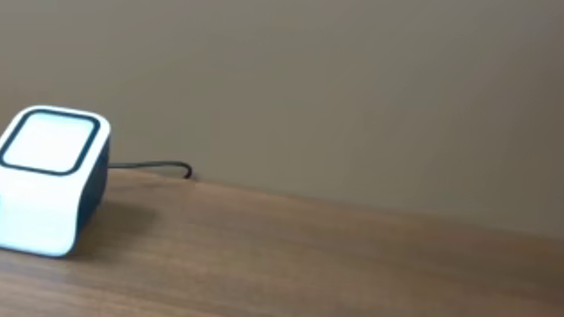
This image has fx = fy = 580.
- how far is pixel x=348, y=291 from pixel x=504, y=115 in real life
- 24.9 cm
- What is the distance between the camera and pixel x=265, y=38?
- 58.3 cm
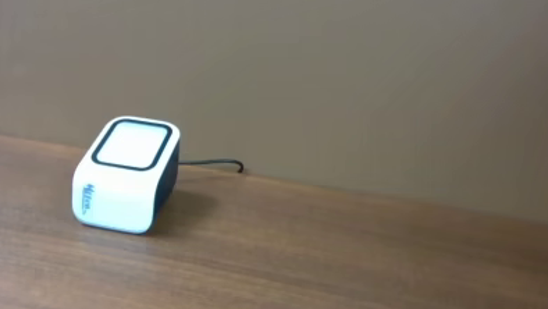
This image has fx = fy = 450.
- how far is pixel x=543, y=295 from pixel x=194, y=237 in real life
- 35.9 cm
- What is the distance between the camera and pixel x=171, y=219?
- 49.9 cm
